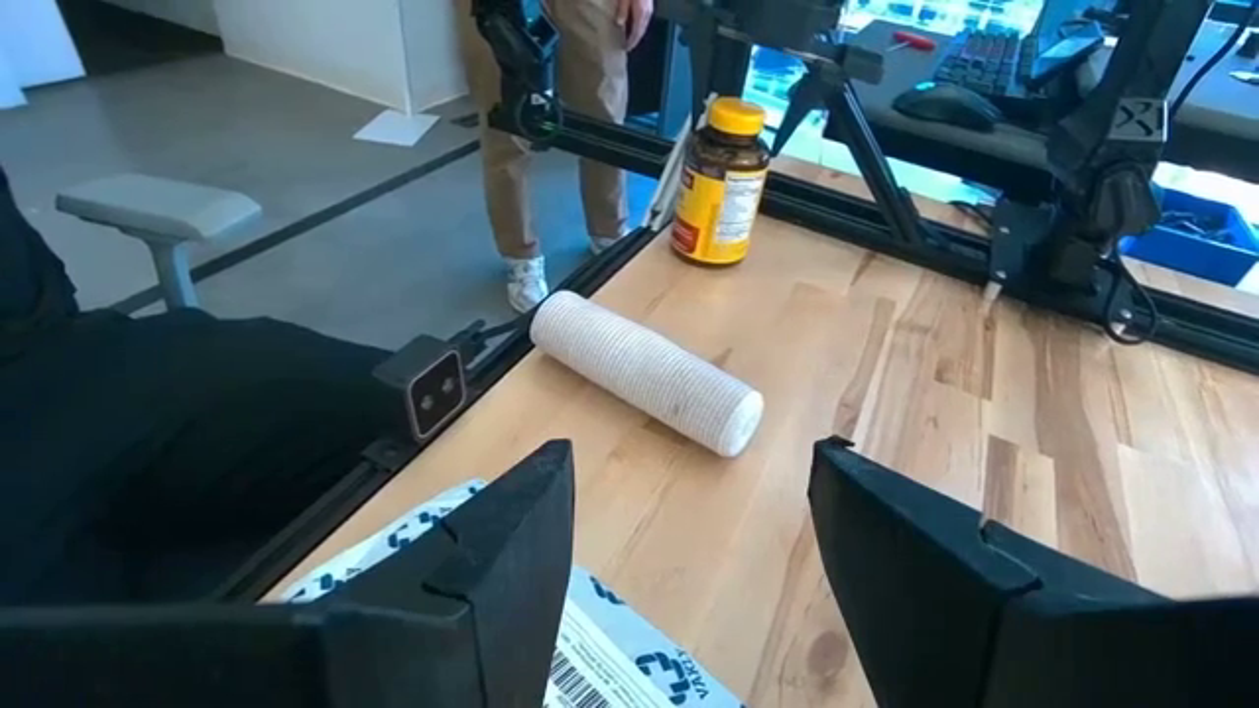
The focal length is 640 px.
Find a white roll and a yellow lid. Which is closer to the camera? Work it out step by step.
White roll: at (658, 376), depth ≈ 39.8 cm
Yellow lid: at (736, 117), depth ≈ 51.5 cm
Depths: 39.8 < 51.5
Closer: white roll
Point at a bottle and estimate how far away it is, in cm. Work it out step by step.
Location: (728, 154)
Opposite edges: (702, 261), (742, 101)
Apparent span = √((742 − 702)² + (261 − 101)²) = 165 px
Actual span ≈ 13.8 cm
Distance = focal length × actual span ÷ apparent span = 640 × 13.8 ÷ 165 = 53.5 cm
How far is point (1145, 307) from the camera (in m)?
0.574
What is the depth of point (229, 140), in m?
2.527
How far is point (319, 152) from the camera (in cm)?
253.0
